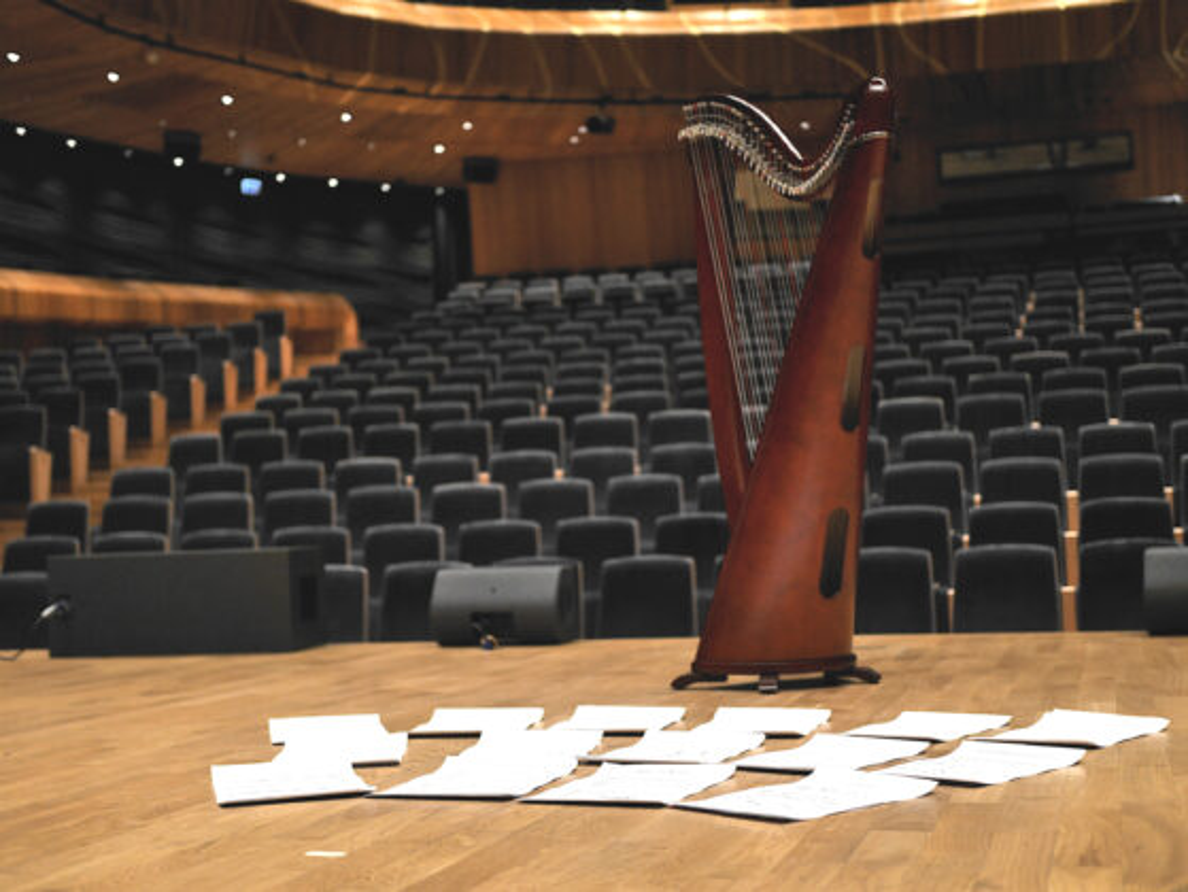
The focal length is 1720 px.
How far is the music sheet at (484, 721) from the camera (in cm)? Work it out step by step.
Edge pixels: (423, 722), (541, 722)
Actual size: about 29.5 cm
Apparent size = 541 - 423 = 118 px
Depth = focal length * actual size / apparent size = 1720 * 29.5 / 118 = 430.0 cm
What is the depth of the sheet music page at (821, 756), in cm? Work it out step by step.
Edge pixels: (736, 761), (928, 745)
Actual size: about 30.6 cm
Apparent size = sqrt((928 - 736)^2 + (761 - 745)^2) = 193 px
Depth = focal length * actual size / apparent size = 1720 * 30.6 / 193 = 272.7 cm
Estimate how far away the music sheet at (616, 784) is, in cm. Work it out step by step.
Edge pixels: (525, 800), (733, 767)
Actual size: about 30.1 cm
Apparent size = sqrt((733 - 525)^2 + (800 - 767)^2) = 211 px
Depth = focal length * actual size / apparent size = 1720 * 30.1 / 211 = 245.4 cm
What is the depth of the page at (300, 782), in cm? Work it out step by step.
Edge pixels: (211, 787), (362, 778)
Actual size: about 22.5 cm
Apparent size = sqrt((362 - 211)^2 + (787 - 778)^2) = 151 px
Depth = focal length * actual size / apparent size = 1720 * 22.5 / 151 = 256.3 cm
